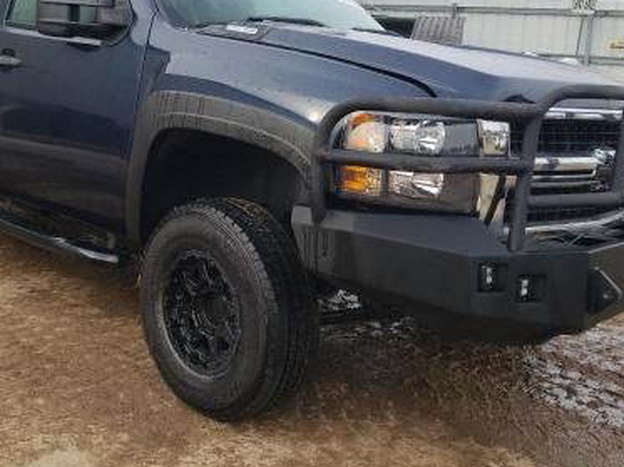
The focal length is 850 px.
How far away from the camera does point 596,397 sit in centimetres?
365

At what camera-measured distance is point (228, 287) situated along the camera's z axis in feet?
10.0

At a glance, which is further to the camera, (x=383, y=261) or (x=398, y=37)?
(x=398, y=37)

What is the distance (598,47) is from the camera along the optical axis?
1741cm

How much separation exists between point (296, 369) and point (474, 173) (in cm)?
91

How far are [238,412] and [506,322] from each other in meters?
0.99

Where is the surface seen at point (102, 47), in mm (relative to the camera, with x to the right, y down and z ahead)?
(-886, -786, 3487)

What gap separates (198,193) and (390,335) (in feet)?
4.09

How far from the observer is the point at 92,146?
11.6 ft

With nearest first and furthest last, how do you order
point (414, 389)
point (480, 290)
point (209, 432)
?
point (480, 290) < point (209, 432) < point (414, 389)

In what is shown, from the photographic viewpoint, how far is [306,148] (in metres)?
2.74

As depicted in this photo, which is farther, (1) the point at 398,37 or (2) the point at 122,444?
(1) the point at 398,37

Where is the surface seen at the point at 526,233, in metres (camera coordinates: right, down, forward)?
(0.67, 0.00, 2.72)

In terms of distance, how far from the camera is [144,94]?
3.31 m

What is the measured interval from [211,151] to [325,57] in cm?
74

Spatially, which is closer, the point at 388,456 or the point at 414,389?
the point at 388,456

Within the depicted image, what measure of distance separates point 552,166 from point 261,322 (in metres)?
1.09

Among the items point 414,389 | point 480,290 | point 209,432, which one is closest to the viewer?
point 480,290

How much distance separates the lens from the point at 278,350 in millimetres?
2852

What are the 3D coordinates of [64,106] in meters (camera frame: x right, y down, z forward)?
(-1.09, -0.56, 3.64)

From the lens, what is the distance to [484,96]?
8.88ft

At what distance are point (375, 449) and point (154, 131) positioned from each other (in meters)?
1.43

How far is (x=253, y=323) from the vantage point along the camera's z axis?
9.41 ft
